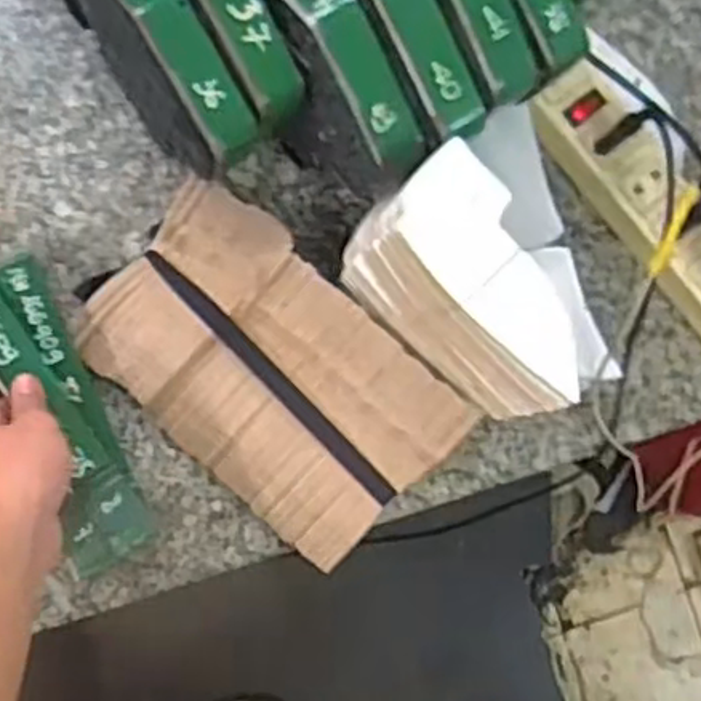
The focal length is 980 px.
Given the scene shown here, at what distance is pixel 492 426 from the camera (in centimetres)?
72.4

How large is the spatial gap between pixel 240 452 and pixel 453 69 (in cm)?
27.6

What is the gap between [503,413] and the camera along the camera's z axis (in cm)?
62.0

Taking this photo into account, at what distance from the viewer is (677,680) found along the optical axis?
1.50m

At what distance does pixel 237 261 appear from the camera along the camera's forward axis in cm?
64.5

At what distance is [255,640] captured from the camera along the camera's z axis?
53.20 inches

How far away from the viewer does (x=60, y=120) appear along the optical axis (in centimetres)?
70.3

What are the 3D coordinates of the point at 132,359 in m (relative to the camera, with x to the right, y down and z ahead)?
(-0.148, 0.006, 0.647)

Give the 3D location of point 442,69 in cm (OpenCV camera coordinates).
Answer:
(5.1, -16.2, 58.7)

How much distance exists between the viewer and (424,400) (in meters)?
0.66

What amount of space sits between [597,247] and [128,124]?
0.36 meters

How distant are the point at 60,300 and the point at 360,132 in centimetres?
24.8

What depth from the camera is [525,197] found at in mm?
720

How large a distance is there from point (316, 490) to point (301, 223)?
0.20 m

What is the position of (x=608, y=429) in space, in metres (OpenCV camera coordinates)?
(0.185, 0.059, 0.729)

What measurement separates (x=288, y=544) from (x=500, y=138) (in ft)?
1.06

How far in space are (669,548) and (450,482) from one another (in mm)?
937

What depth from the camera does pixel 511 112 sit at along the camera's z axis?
70.6 centimetres
